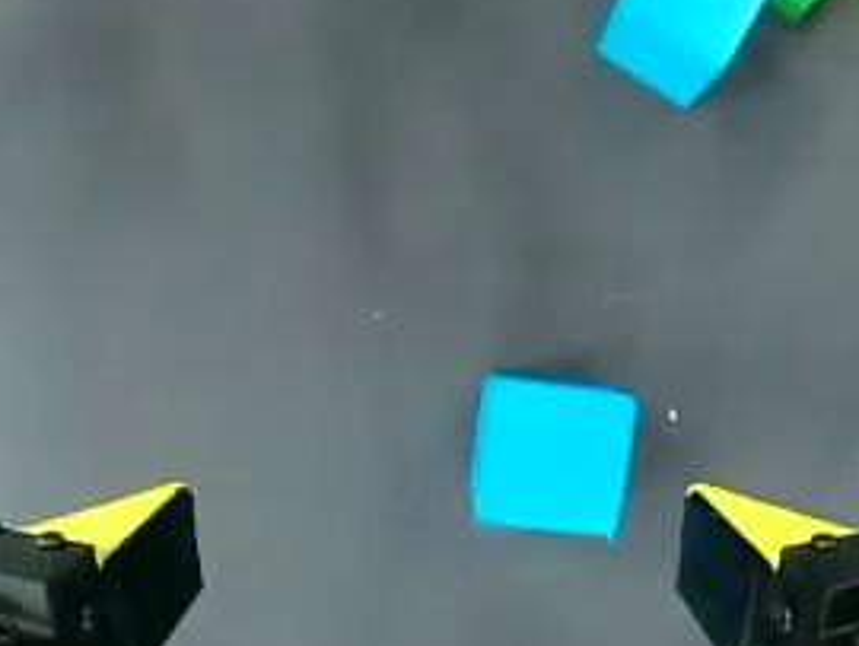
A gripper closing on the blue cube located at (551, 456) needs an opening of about 31 millimetres.
